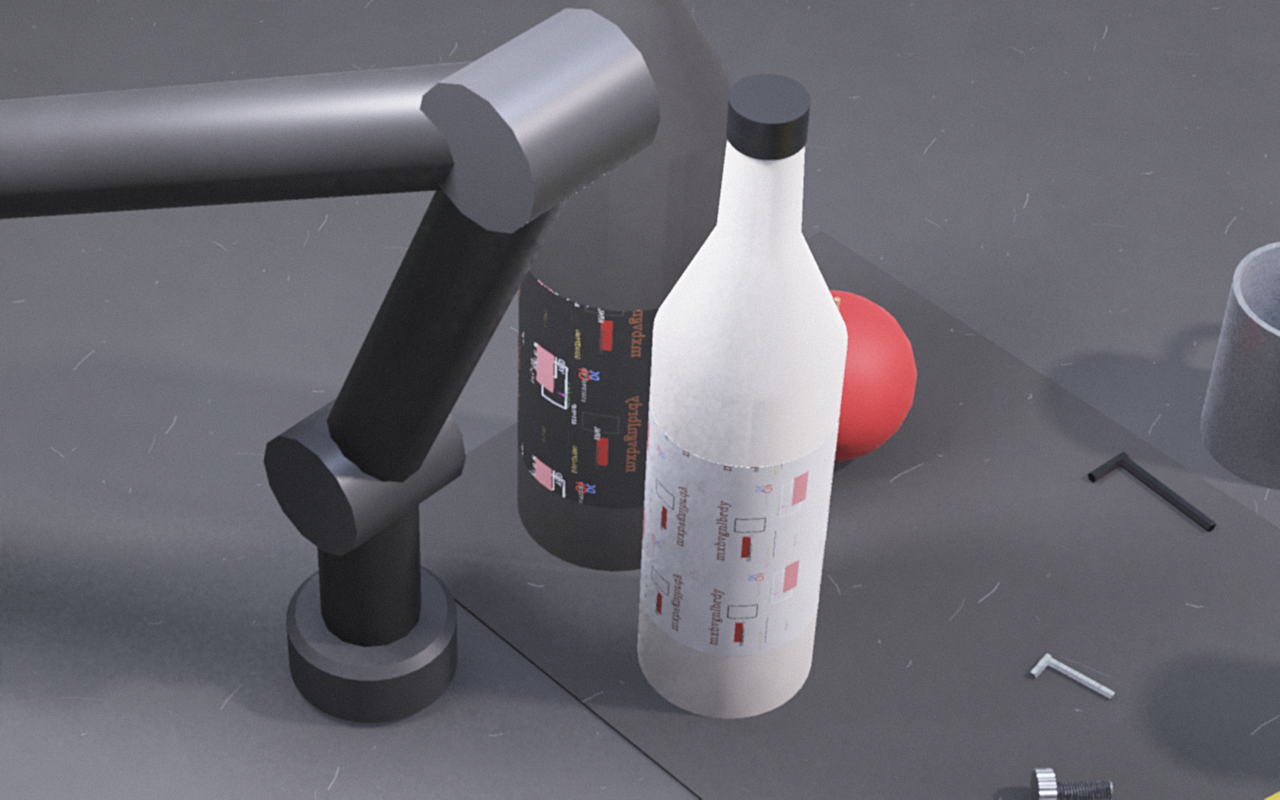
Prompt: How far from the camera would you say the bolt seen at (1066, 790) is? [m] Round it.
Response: 1.2 m

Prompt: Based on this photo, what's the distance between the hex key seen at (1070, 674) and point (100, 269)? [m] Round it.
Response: 0.5 m

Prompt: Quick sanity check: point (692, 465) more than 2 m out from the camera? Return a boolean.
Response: False

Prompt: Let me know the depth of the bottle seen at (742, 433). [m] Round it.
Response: 1.1 m

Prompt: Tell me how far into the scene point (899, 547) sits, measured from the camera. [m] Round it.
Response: 1.3 m

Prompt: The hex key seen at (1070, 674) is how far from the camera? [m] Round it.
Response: 1.3 m

